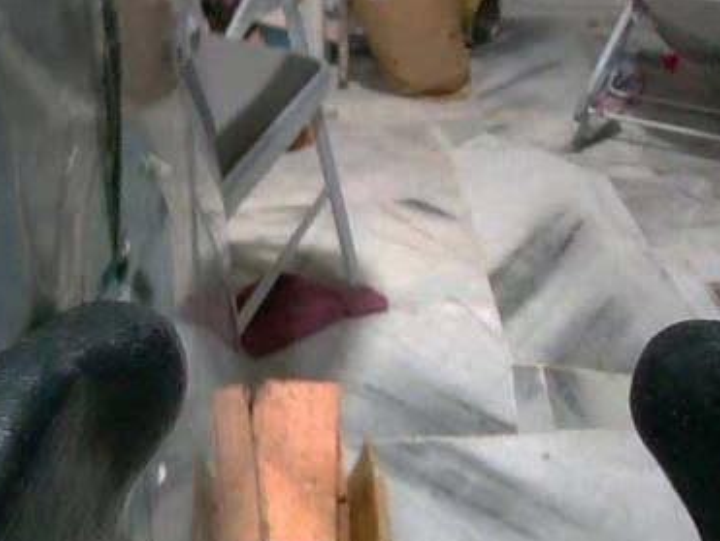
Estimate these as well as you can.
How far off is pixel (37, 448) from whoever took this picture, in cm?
Its depth is about 6.6 centimeters.
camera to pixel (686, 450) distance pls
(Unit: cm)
I'd say 9.1 centimeters.
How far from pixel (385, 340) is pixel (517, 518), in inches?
They're about 13.2 inches apart.
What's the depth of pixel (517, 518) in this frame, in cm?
Depth: 93.6 centimeters.
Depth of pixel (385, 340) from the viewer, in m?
About 1.162 meters from the camera.
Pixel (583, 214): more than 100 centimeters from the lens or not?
Yes.
